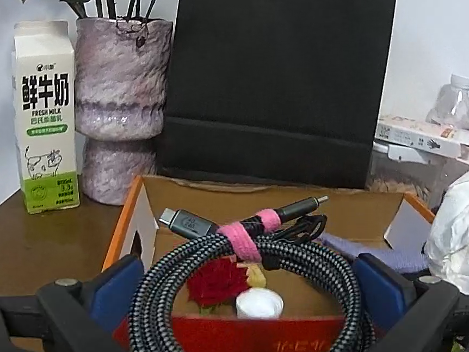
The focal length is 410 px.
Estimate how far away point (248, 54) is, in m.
0.46
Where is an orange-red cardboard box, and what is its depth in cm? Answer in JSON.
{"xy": [222, 341], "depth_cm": 24.4}
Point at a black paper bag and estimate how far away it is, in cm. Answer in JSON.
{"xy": [279, 59], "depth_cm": 45.8}
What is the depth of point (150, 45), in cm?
45.8
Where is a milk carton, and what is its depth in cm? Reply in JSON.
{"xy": [44, 67], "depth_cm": 41.6}
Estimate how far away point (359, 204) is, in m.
0.48
